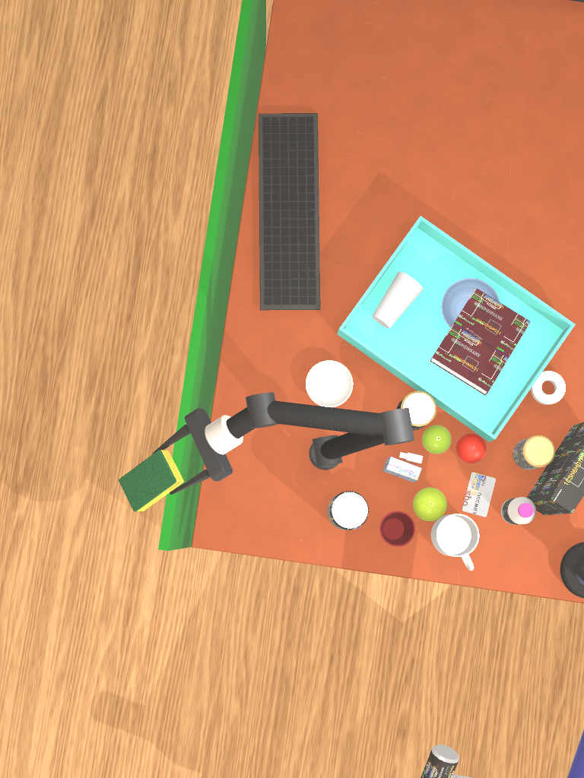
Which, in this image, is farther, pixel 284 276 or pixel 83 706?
pixel 83 706

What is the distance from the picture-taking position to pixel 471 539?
2.831 m

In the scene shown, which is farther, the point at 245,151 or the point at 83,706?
the point at 83,706

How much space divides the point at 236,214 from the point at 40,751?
1519mm

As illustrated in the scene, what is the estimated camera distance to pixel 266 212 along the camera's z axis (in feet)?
9.511

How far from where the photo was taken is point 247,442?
286.1 centimetres

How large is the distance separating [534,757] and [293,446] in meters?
1.309

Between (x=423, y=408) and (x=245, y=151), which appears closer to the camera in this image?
(x=423, y=408)

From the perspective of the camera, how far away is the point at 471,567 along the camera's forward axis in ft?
9.093

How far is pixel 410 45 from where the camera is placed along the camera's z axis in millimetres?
2964

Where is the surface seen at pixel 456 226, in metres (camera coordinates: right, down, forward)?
(0.359, -0.356, 2.922)

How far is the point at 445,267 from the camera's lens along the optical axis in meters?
2.908

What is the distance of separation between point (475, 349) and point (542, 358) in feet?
0.616

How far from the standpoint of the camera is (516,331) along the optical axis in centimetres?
282.4

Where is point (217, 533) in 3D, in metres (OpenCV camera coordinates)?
(-0.159, 0.307, 2.839)

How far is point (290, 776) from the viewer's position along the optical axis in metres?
3.578

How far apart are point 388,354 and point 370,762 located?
128.3 centimetres

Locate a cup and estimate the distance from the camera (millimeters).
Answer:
[397, 529], 2844 millimeters
